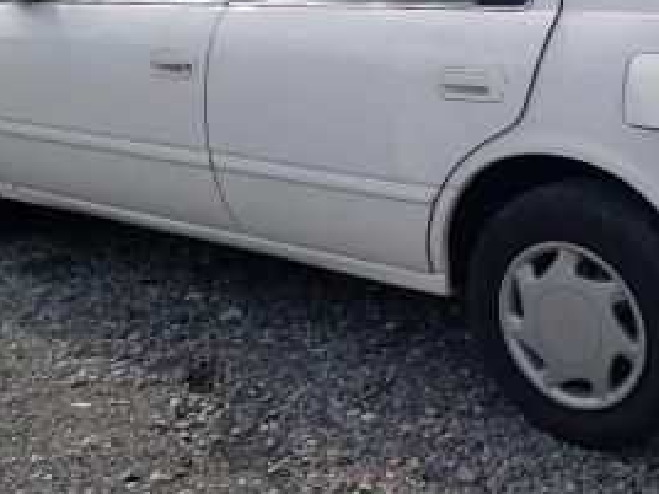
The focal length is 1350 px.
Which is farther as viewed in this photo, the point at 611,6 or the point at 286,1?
the point at 286,1

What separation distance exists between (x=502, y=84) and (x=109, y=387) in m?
1.59

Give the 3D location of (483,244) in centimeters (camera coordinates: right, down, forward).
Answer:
(40, -1, 349)

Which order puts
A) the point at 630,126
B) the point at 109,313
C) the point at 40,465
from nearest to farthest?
1. the point at 630,126
2. the point at 40,465
3. the point at 109,313

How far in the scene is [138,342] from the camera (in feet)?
14.6

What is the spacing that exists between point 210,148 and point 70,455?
97cm

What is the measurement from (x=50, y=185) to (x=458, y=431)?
186 cm

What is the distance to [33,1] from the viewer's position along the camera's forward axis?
473 centimetres

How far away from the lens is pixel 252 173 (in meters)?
4.01

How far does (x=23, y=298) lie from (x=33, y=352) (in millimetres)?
467

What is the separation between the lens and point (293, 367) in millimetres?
4190

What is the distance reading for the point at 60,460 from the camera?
3.78 m

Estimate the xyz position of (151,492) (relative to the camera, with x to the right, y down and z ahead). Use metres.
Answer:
(-0.44, 0.62, 3.57)

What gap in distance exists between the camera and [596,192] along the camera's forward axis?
3.25m

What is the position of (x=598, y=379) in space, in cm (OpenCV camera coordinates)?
(68, 34, 339)

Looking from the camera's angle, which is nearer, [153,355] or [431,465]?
[431,465]

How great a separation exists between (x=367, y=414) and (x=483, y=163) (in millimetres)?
856

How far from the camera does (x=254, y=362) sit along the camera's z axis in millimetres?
4252

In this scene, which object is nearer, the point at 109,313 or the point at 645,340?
the point at 645,340

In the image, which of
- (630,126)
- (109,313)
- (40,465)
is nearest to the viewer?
(630,126)

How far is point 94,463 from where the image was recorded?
12.3ft

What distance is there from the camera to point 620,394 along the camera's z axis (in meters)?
3.35

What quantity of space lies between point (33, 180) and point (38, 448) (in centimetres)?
132
